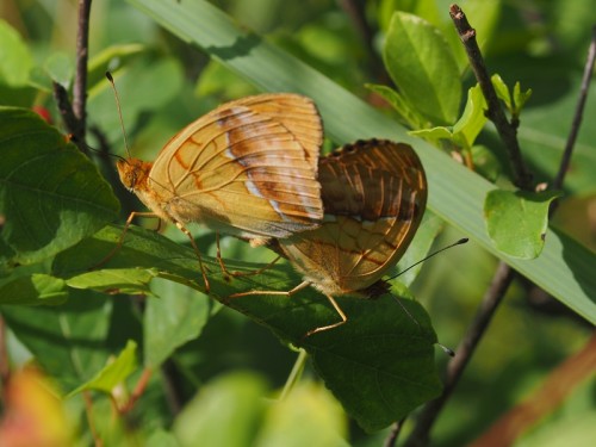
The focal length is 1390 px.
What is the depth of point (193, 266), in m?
0.22
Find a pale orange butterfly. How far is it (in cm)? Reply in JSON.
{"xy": [238, 169], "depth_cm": 25.9}
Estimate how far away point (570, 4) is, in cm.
34.3
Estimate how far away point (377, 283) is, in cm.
24.3
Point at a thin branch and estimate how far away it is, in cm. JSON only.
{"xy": [492, 98], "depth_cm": 21.6}
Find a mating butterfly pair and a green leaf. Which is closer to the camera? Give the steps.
Mating butterfly pair: at (289, 190), depth: about 25.0 cm
Green leaf: at (336, 352), depth: about 22.0 cm
Comparison: 22.0 < 25.0
Closer to the camera: green leaf
